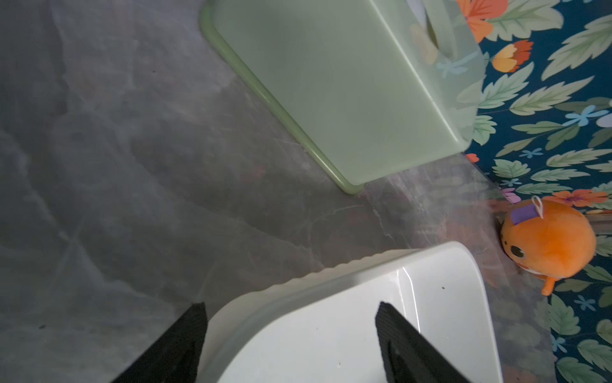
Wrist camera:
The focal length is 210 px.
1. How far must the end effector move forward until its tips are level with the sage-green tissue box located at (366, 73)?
Approx. 7.7 centimeters
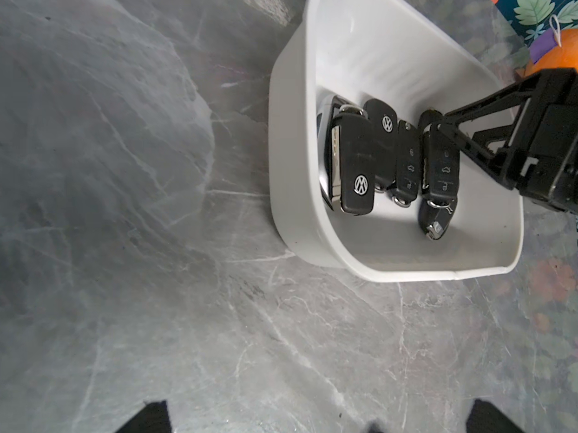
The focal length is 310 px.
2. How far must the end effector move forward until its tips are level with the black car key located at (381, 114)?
Approx. 20.0 centimeters
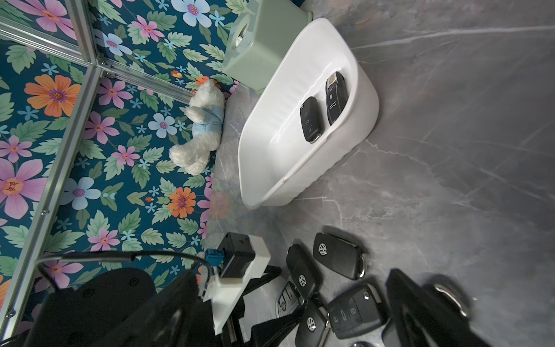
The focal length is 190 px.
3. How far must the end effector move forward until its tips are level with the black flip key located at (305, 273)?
Approx. 10.1 centimeters
